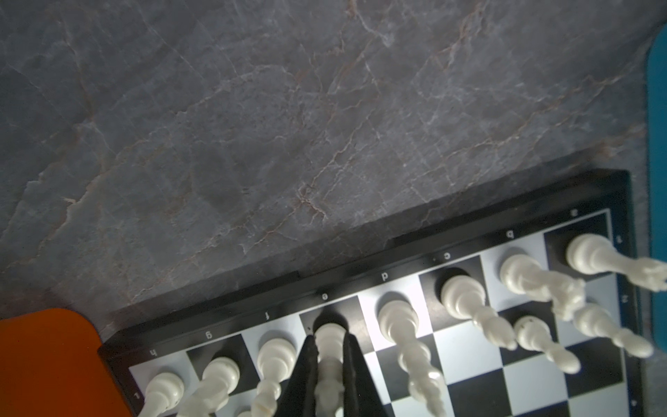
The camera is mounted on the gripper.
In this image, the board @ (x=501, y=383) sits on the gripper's right.
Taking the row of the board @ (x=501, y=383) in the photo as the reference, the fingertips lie above it.
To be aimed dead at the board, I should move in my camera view down.
